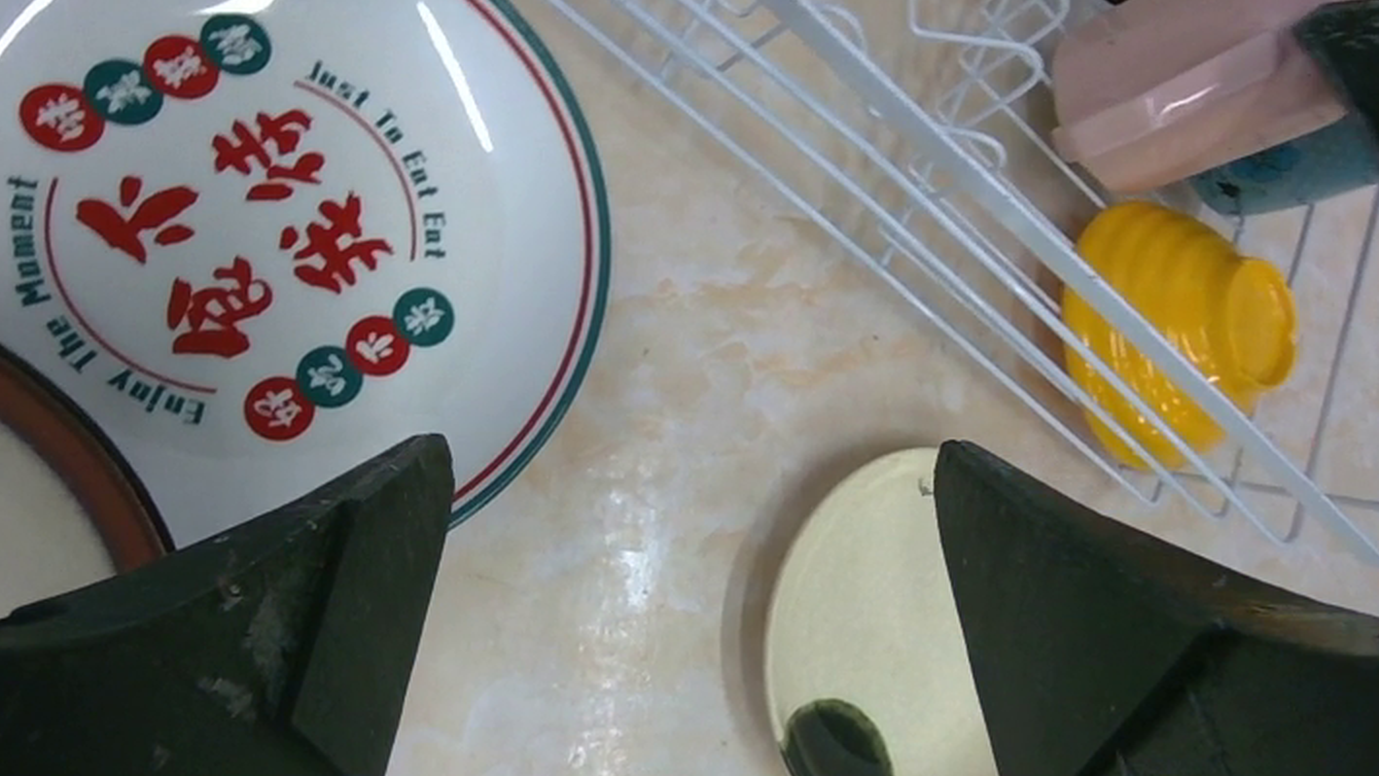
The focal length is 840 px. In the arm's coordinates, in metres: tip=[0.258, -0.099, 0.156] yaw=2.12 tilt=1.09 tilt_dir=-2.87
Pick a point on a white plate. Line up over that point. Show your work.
White plate: at (222, 158)
Going straight down, the gripper lands at: (505, 470)
Offset right in the image ≈ -0.082 m
Offset up in the image ≈ 0.088 m
Image right, in the arm's axes = (cos(yaw), sin(yaw)) = (cos(2.12), sin(2.12)) = (-0.522, 0.853)
Image up, in the arm's axes = (-sin(yaw), cos(yaw)) = (-0.853, -0.522)
Move = offset right × image right + offset up × image up = -0.082 × (-0.522, 0.853) + 0.088 × (-0.853, -0.522) = (-0.032, -0.116) m
New position = tip + move = (0.258, -0.099) + (-0.032, -0.116) = (0.226, -0.215) m
Distance to move = √((-0.032)² + (-0.116)²) = 0.120 m
Lined up to begin with (within 0.02 m)? 0.120 ≥ 0.02, so no
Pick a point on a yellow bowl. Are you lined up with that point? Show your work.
Yellow bowl: at (1208, 294)
Going straight down, the gripper lands at: (505, 470)
Offset right in the image ≈ 0.272 m
Offset up in the image ≈ 0.074 m
Image right, in the arm's axes = (cos(yaw), sin(yaw)) = (cos(2.12), sin(2.12)) = (-0.522, 0.853)
Image up, in the arm's axes = (-sin(yaw), cos(yaw)) = (-0.853, -0.522)
Move = offset right × image right + offset up × image up = 0.272 × (-0.522, 0.853) + 0.074 × (-0.853, -0.522) = (-0.205, 0.193) m
New position = tip + move = (0.258, -0.099) + (-0.205, 0.193) = (0.053, 0.094) m
Distance to move = √((-0.205)² + 0.193²) = 0.282 m
Lined up (within 0.02 m)? 0.282 ≥ 0.02, so no
